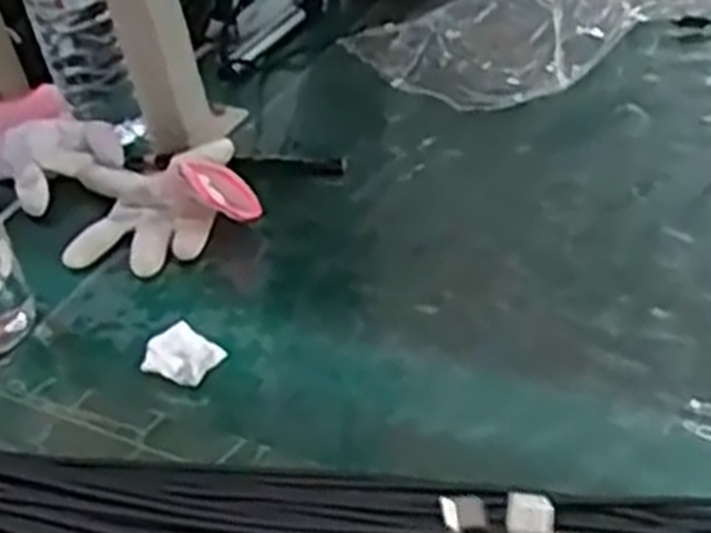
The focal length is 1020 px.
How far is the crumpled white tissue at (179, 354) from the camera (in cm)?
57.0
